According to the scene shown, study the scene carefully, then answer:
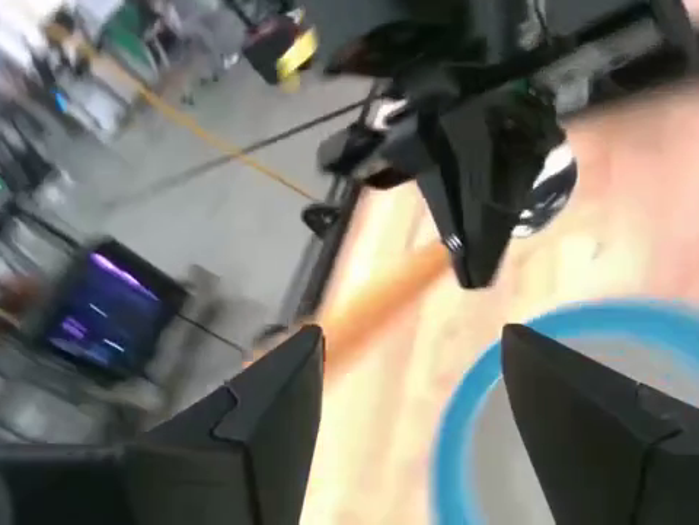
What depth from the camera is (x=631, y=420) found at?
6.1 centimetres

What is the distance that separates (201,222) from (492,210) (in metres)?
3.319

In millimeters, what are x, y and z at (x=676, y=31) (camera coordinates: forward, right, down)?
(170, 123, -87)

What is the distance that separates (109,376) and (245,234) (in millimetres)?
1037

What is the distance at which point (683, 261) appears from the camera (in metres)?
0.361

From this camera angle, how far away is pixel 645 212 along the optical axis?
40.4 centimetres

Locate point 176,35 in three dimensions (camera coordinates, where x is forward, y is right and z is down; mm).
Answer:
(4871, -1748, -2300)

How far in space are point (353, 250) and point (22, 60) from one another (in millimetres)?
5297

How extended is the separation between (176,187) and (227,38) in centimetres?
178.7

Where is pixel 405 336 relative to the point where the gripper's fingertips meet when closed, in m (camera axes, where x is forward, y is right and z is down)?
(0.389, 0.044, 0.058)

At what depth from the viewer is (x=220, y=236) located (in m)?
3.008

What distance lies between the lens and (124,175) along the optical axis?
5005 millimetres

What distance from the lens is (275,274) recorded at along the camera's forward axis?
7.764 feet

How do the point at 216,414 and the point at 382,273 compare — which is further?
the point at 382,273

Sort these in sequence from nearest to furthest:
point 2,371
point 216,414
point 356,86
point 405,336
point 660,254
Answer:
point 216,414 < point 660,254 < point 405,336 < point 2,371 < point 356,86

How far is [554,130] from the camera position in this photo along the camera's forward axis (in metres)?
0.212

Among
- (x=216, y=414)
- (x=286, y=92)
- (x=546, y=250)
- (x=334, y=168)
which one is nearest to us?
(x=216, y=414)

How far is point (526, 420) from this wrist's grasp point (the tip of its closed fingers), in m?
0.028

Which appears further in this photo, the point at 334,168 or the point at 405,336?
the point at 405,336

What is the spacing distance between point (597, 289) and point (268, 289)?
2.028 metres

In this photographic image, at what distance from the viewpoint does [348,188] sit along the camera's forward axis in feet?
2.296

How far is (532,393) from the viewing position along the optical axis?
0.088 m

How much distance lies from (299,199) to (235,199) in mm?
735

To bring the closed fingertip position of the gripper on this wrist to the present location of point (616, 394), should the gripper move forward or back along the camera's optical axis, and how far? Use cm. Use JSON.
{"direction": "back", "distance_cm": 4.0}

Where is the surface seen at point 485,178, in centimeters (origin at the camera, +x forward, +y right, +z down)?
(20.6, 6.0, -3.7)

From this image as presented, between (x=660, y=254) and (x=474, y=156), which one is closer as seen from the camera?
(x=474, y=156)

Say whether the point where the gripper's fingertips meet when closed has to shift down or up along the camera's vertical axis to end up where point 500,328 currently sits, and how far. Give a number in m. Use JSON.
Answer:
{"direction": "down", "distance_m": 0.041}
